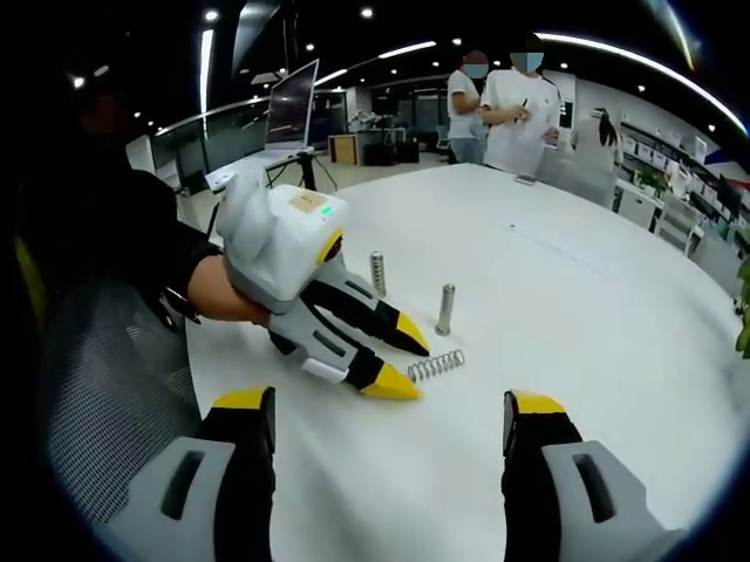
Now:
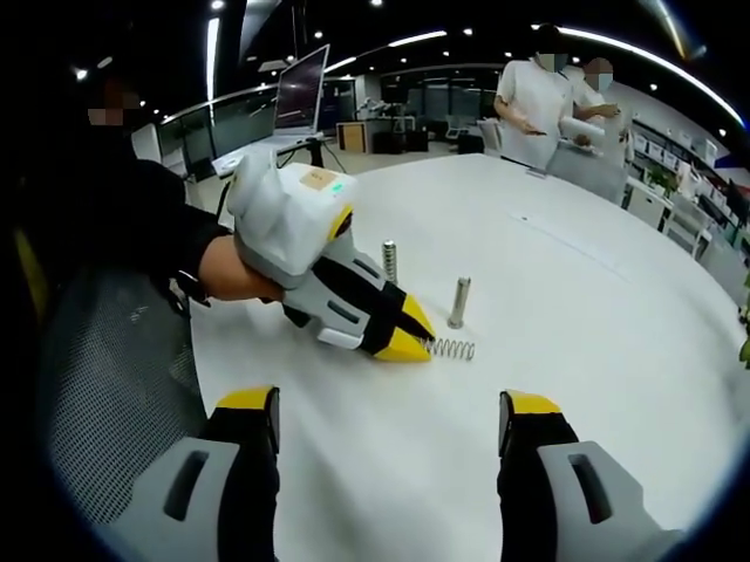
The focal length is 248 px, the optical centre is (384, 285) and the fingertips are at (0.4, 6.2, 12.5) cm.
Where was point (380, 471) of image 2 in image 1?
[377, 479]
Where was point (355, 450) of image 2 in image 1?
[351, 459]
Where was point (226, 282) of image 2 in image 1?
[215, 303]
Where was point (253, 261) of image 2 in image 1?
[241, 285]
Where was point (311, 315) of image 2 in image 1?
[296, 344]
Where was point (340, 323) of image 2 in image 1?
[325, 355]
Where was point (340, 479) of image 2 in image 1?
[338, 488]
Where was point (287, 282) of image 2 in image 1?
[276, 307]
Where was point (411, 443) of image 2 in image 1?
[407, 451]
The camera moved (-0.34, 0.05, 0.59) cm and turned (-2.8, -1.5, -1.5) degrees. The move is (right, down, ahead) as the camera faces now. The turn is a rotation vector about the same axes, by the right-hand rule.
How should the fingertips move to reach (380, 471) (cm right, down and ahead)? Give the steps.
Match in image 1: (377, 479)
Lens distortion: too large to triangulate
Depth by eye ≈ 14.2 cm
Right of the camera ≈ -0.3 cm
Down from the camera ≈ 13.4 cm
Offset = (right, down, depth) − fingertips = (-0.3, 13.4, 14.2) − (0.4, 6.2, 12.5) = (-0.7, 7.2, 1.7) cm
Between the fingers? no
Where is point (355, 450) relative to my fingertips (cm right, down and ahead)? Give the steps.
Match in image 1: (351, 459)
Lens distortion: too large to triangulate
Depth by eye ≈ 15.6 cm
Right of the camera ≈ -2.1 cm
Down from the camera ≈ 12.4 cm
Offset = (right, down, depth) − fingertips = (-2.1, 12.4, 15.6) − (0.4, 6.2, 12.5) = (-2.5, 6.2, 3.1) cm
Between the fingers? no
